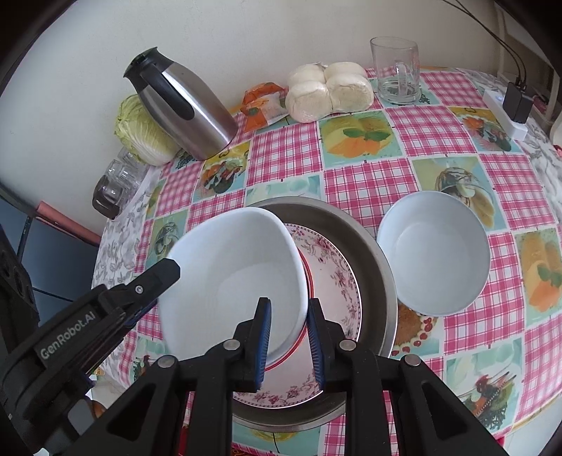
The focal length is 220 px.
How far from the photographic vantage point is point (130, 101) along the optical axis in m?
0.294

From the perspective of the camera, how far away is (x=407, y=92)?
24.5 centimetres

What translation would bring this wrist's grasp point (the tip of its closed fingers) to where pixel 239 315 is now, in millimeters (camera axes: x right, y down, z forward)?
(-35, 15, 26)

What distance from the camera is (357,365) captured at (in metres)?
0.063

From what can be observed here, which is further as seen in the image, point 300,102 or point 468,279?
point 300,102

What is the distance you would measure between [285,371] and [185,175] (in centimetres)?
42.1

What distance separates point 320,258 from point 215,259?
0.098 meters

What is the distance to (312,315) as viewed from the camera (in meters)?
0.097

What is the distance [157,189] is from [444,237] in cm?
56.4

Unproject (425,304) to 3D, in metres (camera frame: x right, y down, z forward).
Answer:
(0.118, 0.048, 0.150)

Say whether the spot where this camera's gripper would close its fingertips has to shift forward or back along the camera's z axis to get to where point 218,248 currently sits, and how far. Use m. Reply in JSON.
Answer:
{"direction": "forward", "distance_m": 0.027}

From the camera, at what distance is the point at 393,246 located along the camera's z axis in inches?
7.32

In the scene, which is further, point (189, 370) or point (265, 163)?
point (265, 163)

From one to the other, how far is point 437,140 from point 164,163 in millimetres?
587

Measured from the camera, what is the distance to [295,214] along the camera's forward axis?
0.705ft

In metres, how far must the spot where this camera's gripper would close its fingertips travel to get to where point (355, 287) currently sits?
0.064

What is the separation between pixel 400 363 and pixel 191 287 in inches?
5.80

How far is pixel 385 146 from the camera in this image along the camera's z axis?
0.255 meters

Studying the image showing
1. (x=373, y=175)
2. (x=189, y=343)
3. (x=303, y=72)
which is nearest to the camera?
(x=189, y=343)

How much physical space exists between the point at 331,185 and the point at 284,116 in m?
0.176

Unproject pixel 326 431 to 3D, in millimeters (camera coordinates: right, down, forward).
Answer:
(44, 195, 164)

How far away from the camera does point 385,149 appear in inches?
9.99

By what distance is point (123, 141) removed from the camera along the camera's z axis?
0.349 metres

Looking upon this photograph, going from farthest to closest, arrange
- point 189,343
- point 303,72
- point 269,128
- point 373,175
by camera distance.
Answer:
1. point 269,128
2. point 303,72
3. point 373,175
4. point 189,343

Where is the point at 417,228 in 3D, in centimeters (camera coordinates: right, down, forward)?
(13.0, -1.9, 18.4)

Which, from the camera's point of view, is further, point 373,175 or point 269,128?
point 269,128

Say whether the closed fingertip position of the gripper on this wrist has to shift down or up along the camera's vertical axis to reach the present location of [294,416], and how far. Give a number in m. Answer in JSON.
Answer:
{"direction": "down", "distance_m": 0.102}
